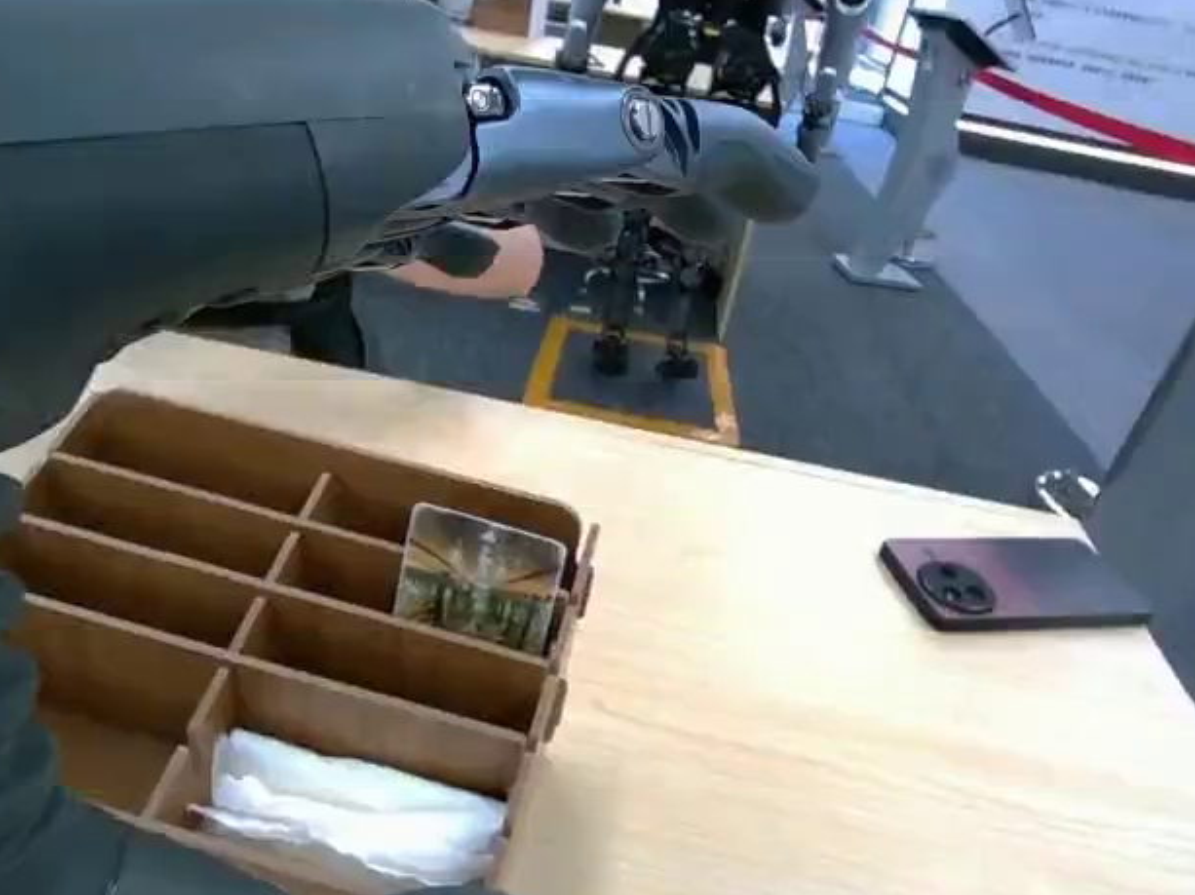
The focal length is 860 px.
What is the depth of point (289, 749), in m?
0.262
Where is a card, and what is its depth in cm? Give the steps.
Position in the image: (480, 576)
Endpoints: (402, 557), (564, 601)
Span in the image = √((564 − 402)² + (601 − 557)²) = 168 px
Physical span ≈ 5.5 cm
Depth = focal length × physical span ÷ span in the image = 860 × 5.5 ÷ 168 = 28.2 cm
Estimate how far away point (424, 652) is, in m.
0.271
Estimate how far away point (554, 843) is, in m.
0.338
